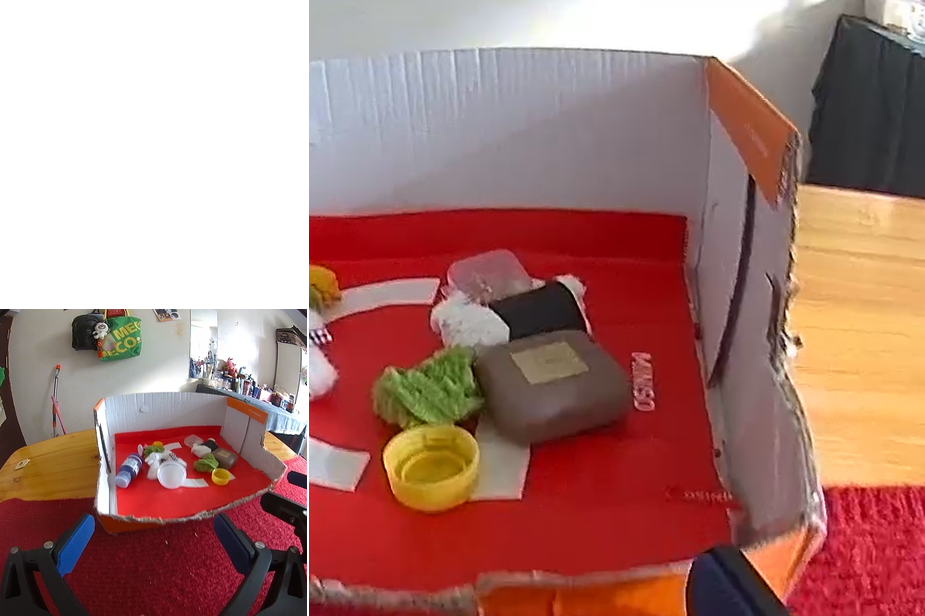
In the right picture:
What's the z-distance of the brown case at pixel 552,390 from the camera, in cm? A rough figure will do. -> 21 cm.
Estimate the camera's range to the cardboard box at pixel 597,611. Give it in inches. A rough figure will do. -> 5 in.
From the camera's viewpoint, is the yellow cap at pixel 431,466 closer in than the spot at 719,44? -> Yes.
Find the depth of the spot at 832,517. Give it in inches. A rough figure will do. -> 8 in.
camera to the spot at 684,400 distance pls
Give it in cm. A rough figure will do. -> 24 cm.
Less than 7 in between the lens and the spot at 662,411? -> No.
